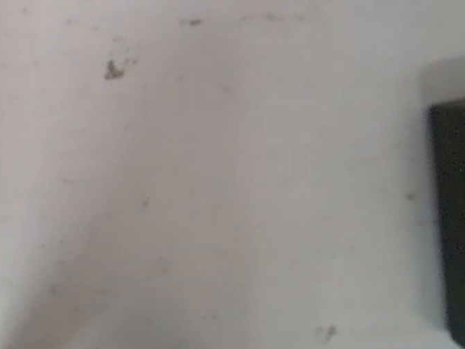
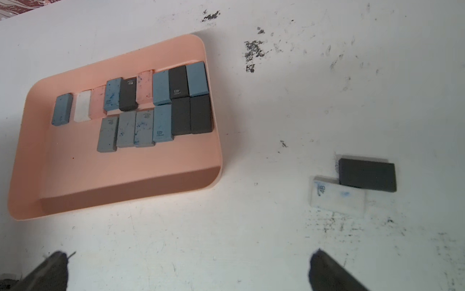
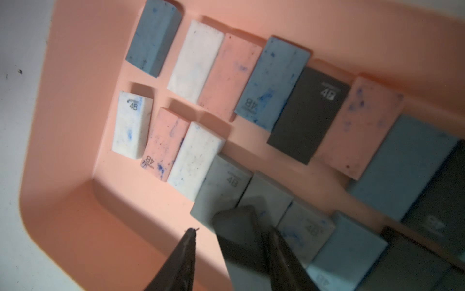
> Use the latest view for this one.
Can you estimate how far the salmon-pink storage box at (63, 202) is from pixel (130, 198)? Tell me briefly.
Somewhere around 1.9 in.
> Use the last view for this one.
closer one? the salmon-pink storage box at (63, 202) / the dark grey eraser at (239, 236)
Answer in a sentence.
That would be the dark grey eraser.
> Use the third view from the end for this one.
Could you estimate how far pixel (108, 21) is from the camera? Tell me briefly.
Roughly 3.2 in from the viewpoint.
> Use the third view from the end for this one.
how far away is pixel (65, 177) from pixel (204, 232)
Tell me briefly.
approx 1.1 in
